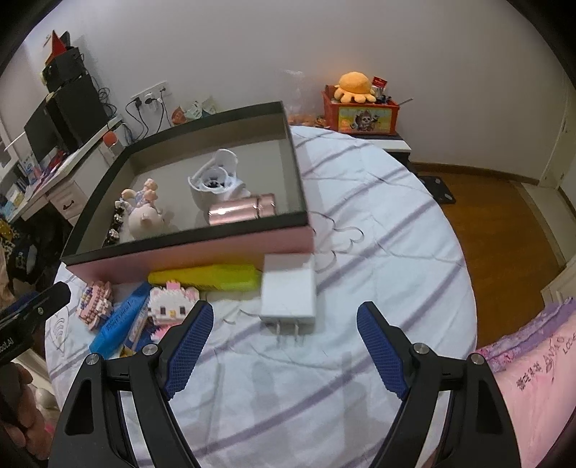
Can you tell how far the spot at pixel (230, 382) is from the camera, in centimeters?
13.4
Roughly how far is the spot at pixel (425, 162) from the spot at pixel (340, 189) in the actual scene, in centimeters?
146.2
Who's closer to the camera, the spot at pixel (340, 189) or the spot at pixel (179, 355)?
spot at pixel (179, 355)
